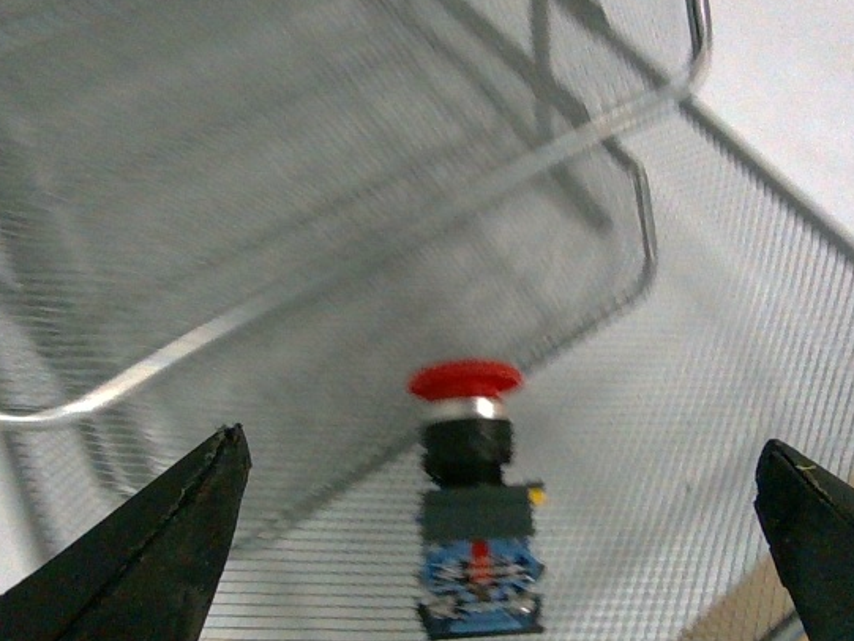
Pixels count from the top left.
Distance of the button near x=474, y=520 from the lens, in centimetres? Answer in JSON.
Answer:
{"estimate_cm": 17.6}
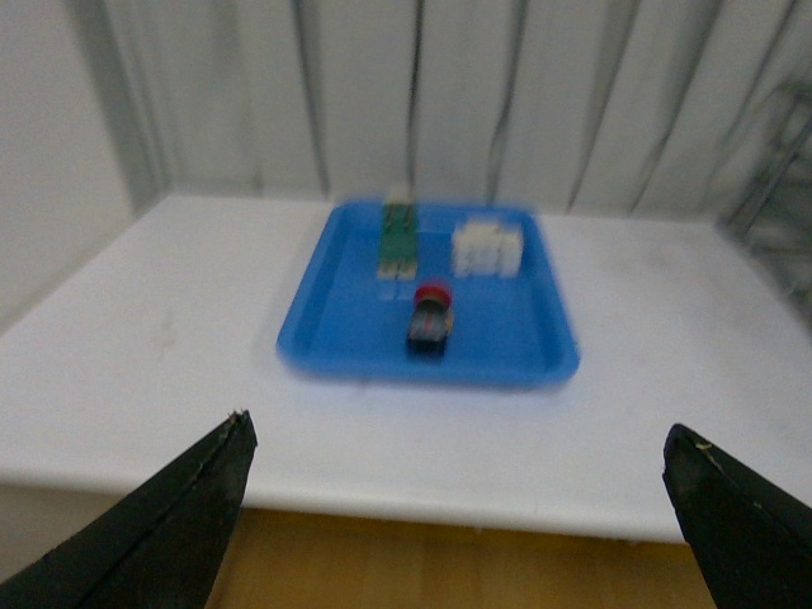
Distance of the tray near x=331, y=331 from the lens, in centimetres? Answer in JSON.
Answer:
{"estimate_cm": 49.6}
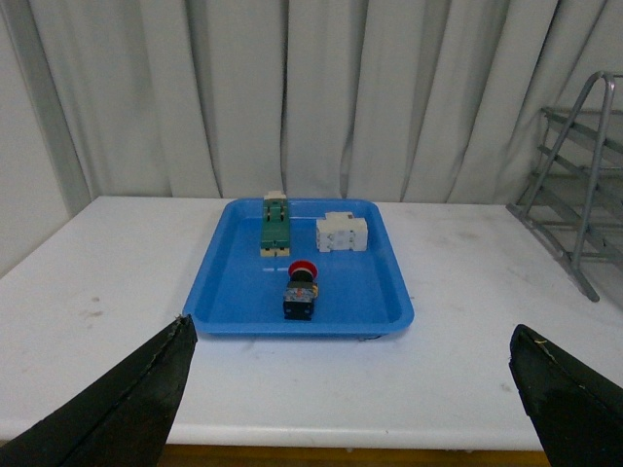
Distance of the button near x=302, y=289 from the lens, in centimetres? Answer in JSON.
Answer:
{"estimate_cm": 47.2}
